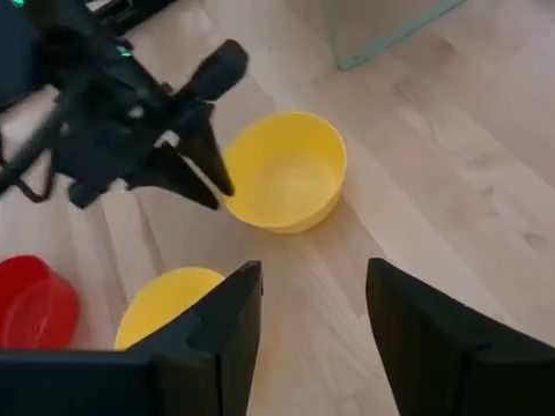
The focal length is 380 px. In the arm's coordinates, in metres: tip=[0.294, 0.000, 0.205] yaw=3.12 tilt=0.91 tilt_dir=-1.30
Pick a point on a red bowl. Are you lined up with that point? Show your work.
Red bowl: at (16, 316)
Where the gripper would land if it went straight down: (384, 359)
Error right in the picture ~ -0.382 m
Error up in the picture ~ 0.055 m
Picture right, in the arm's axes = (cos(yaw), sin(yaw)) = (cos(3.12), sin(3.12)) = (-1.000, 0.022)
Picture up, in the arm's axes = (-sin(yaw), cos(yaw)) = (-0.022, -1.000)
Move = error right * picture right + error up * picture up = -0.382 * (-1.000, 0.022) + 0.055 * (-0.022, -1.000) = (0.381, -0.063) m
Goal = tip + move = (0.294, 0.000) + (0.381, -0.063) = (0.675, -0.063) m
Distance to move = sqrt(0.381**2 + (-0.063)**2) = 0.386 m
Lined up (within 0.02 m)? 0.386 >= 0.02, so no
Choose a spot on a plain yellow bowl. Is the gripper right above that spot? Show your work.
Plain yellow bowl: at (287, 155)
Where the gripper would land if it went straight down: (384, 359)
Error right in the picture ~ -0.068 m
Error up in the picture ~ 0.194 m
Picture right, in the arm's axes = (cos(yaw), sin(yaw)) = (cos(3.12), sin(3.12)) = (-1.000, 0.022)
Picture up, in the arm's axes = (-sin(yaw), cos(yaw)) = (-0.022, -1.000)
Move = error right * picture right + error up * picture up = -0.068 * (-1.000, 0.022) + 0.194 * (-0.022, -1.000) = (0.064, -0.195) m
Goal = tip + move = (0.294, 0.000) + (0.064, -0.195) = (0.358, -0.195) m
Distance to move = sqrt(0.064**2 + (-0.195)**2) = 0.205 m
Lined up (within 0.02 m)? 0.205 >= 0.02, so no
